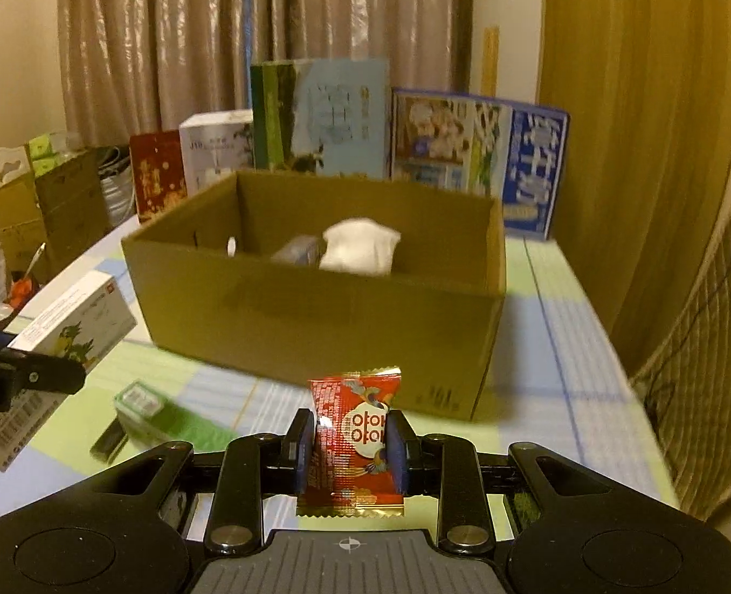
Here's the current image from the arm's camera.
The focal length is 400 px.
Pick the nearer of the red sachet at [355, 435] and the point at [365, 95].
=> the red sachet at [355, 435]
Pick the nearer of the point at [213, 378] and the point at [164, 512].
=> the point at [164, 512]
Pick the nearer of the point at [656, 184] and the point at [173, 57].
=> the point at [656, 184]
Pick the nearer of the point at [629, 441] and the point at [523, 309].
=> the point at [629, 441]
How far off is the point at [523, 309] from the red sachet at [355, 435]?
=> approximately 15.7 inches
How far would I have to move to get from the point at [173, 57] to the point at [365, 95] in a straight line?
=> approximately 50.5 inches
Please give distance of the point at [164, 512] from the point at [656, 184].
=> approximately 36.0 inches
